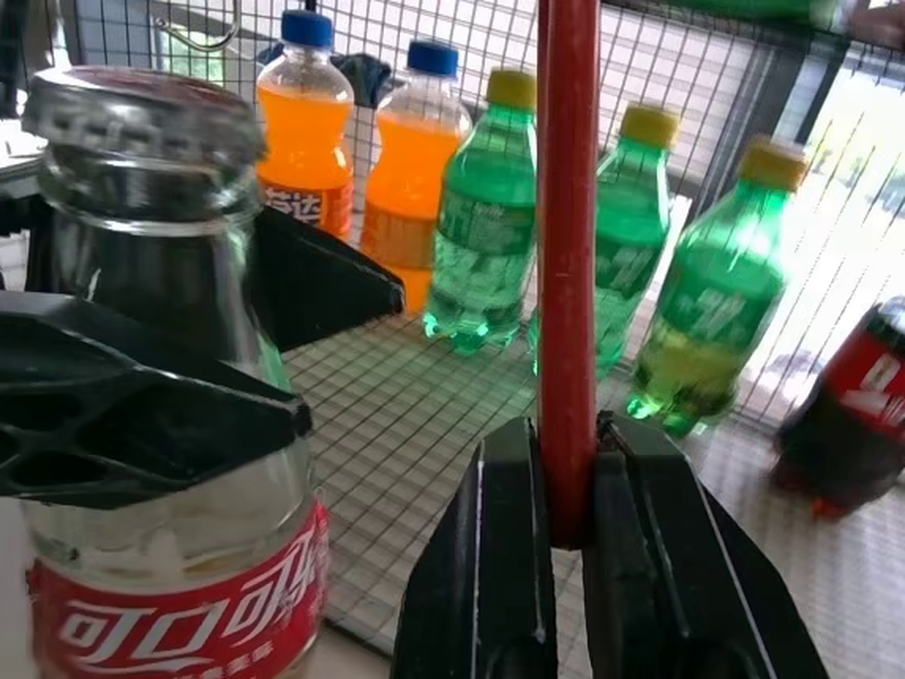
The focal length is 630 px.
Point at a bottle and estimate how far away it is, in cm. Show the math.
Position in the image: (490, 190)
Endpoints: (469, 352), (506, 70)
Apparent span = √((506 - 469)² + (352 - 70)²) = 284 px
Actual span ≈ 15.7 cm
Distance = focal length × actual span / apparent span = 630 × 15.7 / 284 = 34.8 cm
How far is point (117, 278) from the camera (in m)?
0.107
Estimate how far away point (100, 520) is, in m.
0.106
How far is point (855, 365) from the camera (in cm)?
29.6
